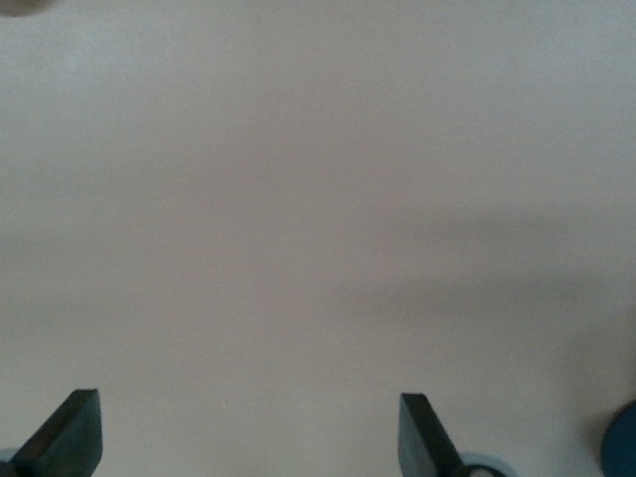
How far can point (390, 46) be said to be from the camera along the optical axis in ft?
1.677

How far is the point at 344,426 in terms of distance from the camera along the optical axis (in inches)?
24.29

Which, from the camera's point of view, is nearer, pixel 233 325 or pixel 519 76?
pixel 519 76

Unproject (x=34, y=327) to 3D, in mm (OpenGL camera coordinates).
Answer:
(-326, -103, -568)

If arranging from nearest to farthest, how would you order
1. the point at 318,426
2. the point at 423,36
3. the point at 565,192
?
the point at 423,36 → the point at 565,192 → the point at 318,426

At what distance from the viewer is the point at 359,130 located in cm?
53.1

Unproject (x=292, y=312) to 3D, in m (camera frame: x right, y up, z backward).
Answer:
(-0.030, -0.083, -0.577)

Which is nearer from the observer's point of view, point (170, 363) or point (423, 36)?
point (423, 36)

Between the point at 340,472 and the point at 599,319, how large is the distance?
0.353m

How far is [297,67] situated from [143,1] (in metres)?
0.166

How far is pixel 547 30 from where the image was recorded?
0.516 metres

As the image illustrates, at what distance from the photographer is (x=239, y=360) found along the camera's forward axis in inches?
23.20

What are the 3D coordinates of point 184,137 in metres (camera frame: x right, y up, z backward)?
(-0.140, 0.106, -0.521)

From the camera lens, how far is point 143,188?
533mm

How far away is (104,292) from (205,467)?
25.0 centimetres

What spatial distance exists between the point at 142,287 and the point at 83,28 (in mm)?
279

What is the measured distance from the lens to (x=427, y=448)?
12.1cm

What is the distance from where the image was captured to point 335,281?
1.873ft

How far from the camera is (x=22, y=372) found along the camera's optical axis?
58.1 centimetres

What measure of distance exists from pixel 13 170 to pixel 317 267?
0.344 meters

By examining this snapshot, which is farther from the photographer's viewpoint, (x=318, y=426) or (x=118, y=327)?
(x=318, y=426)

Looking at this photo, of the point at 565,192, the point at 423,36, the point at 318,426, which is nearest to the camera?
the point at 423,36

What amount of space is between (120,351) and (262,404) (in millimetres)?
177
